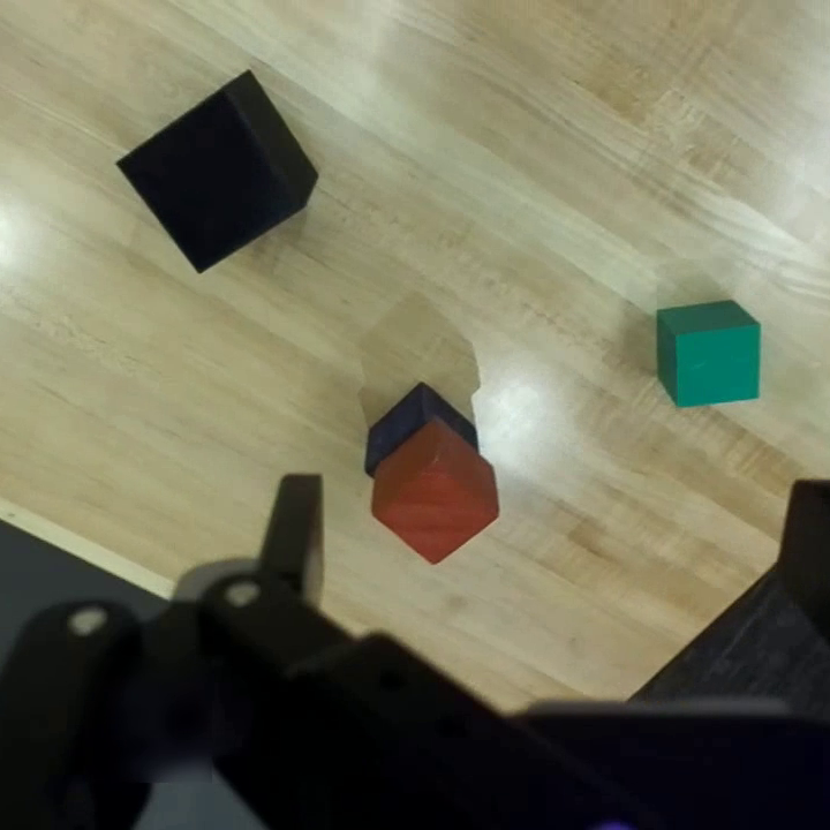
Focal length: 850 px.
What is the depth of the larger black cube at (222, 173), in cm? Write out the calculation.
Physical size ≈ 6.5 cm
Edge pixels: (182, 116), (265, 233)
Size in pixels = √((265 − 182)² + (233 − 116)²) = 143 px
Depth = focal length × physical size / size in pixels = 850 × 6.5 / 143 = 38.6 cm
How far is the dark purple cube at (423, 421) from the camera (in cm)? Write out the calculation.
Physical size ≈ 5.9 cm
Edge pixels: (367, 438), (459, 412)
Size in pixels = √((459 − 367)² + (438 − 412)²) = 96 px
Depth = focal length × physical size / size in pixels = 850 × 5.9 / 96 = 52.2 cm
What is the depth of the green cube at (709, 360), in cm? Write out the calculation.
Physical size ≈ 5.9 cm
Edge pixels: (704, 303), (714, 404)
Size in pixels = √((714 − 704)² + (404 − 303)²) = 101 px
Depth = focal length × physical size / size in pixels = 850 × 5.9 / 101 = 49.7 cm
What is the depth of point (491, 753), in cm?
7.9
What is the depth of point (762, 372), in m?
0.51
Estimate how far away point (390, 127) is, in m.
0.46
